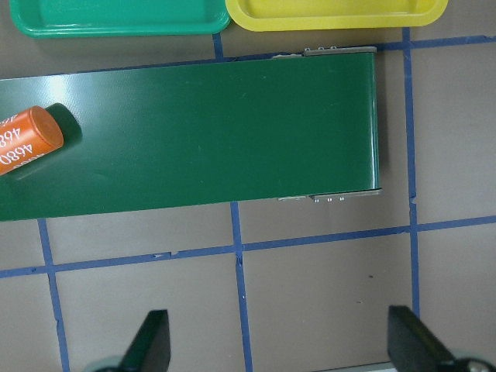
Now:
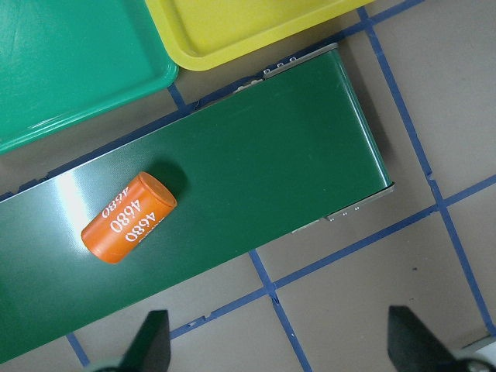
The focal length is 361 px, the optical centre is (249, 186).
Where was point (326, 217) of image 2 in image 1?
[312, 196]
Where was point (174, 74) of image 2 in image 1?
[224, 24]
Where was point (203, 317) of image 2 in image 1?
[169, 253]
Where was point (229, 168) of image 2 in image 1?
[244, 122]
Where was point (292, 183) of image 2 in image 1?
[294, 155]
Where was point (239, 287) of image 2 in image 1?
[212, 237]
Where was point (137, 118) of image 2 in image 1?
[176, 52]
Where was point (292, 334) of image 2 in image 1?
[243, 296]
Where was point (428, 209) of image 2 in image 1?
[401, 228]
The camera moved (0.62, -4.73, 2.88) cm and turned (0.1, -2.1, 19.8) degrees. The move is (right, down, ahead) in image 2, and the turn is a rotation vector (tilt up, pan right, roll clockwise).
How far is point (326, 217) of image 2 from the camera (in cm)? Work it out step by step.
Match in image 1: (312, 196)
Lens distortion: small
Without the rotation = (312, 196) rotated by (-0.1, 2.1, -19.8) degrees = (325, 172)
Shift in y = 172 - 217 = -45 px
Pixels from centre = 172 - 186 = -14 px
Depth = (focal length · move down - pixels from centre · move ahead) / shift = (361 · (-4.73) - (-14) · 2.88) / (-45) = (-1707.53 - (-40.32)) / (-45) = -1667.21 / (-45) = 37.0 cm
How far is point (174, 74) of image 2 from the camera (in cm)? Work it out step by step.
Match in image 1: (224, 24)
Lens distortion: small
Without the rotation = (224, 24) rotated by (-0.1, 2.1, -19.8) degrees = (184, 41)
Shift in y = 41 - 74 = -33 px
Pixels from centre = 41 - 186 = -145 px
Depth = (focal length · move down - pixels from centre · move ahead) / shift = (361 · (-4.73) - (-145) · 2.88) / (-33) = (-1707.53 - (-417.6)) / (-33) = -1289.93 / (-33) = 39.1 cm
